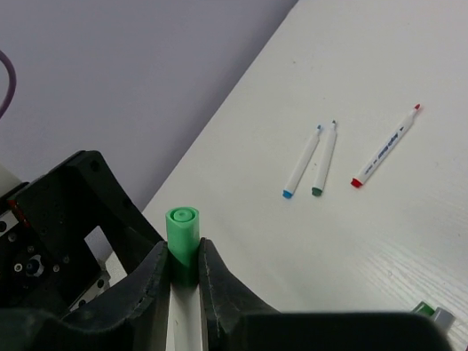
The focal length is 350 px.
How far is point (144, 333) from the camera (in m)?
0.07
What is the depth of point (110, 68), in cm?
66.2
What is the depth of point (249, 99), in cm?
66.1
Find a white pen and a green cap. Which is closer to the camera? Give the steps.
White pen: pixel (359, 181), depth ≈ 39.1 cm
Green cap: pixel (183, 228), depth ≈ 12.6 cm
Depths: 12.6 < 39.1
Answer: green cap
